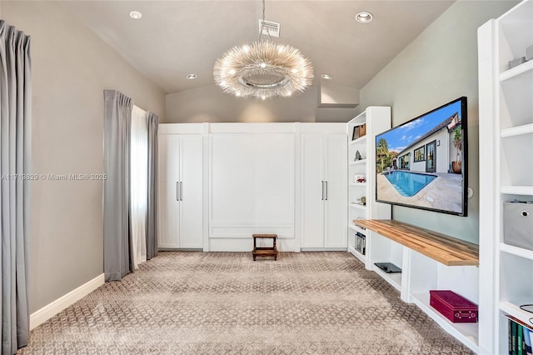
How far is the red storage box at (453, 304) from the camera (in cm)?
226.6
